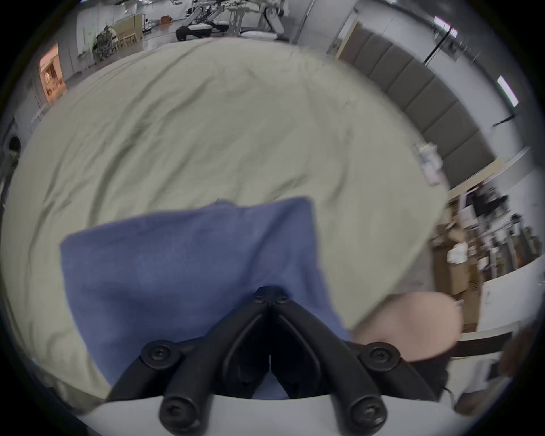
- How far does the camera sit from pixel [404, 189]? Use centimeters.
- 28.4 centimetres
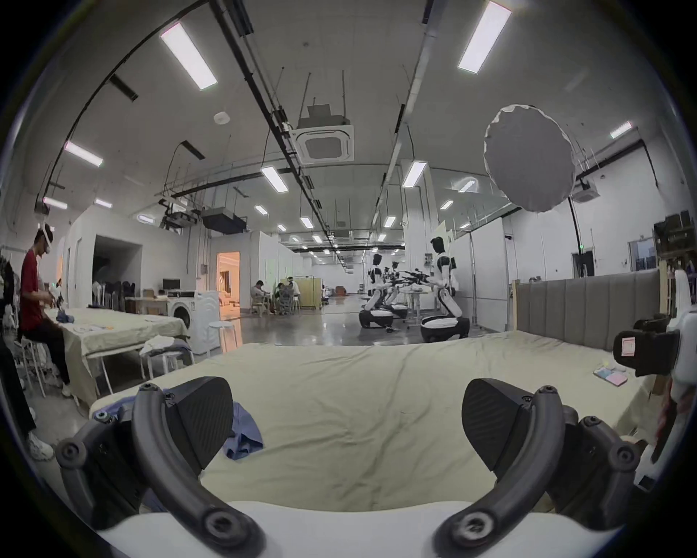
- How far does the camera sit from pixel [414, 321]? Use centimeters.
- 473.4 centimetres
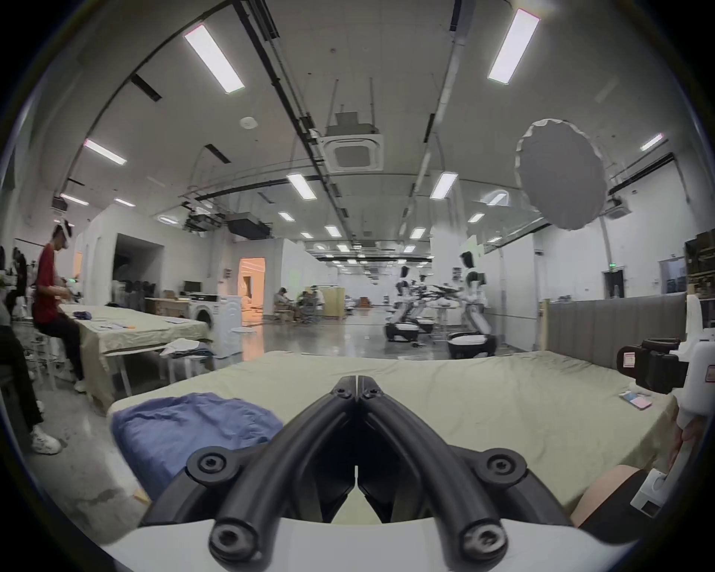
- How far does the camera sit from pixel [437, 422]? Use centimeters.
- 50.9 centimetres
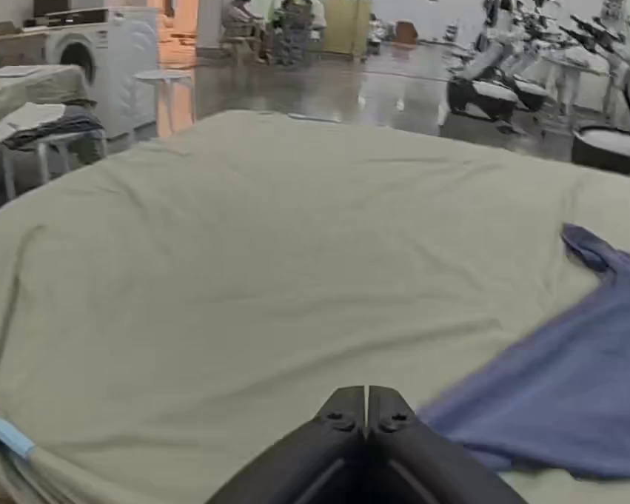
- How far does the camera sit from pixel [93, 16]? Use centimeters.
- 210.8 centimetres
